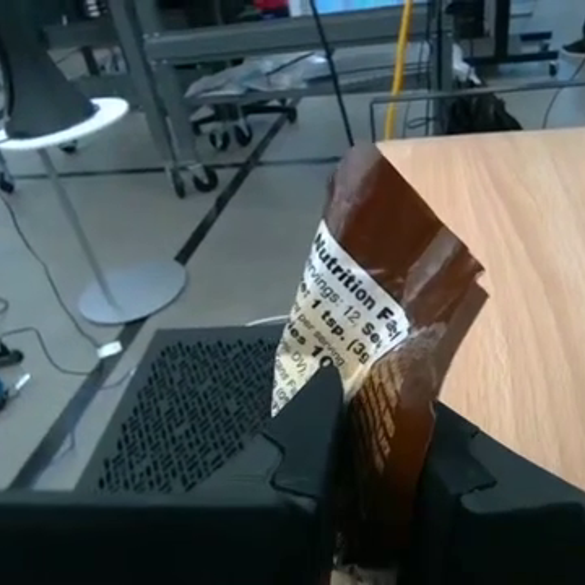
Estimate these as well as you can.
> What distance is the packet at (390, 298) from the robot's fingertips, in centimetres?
2.5 cm
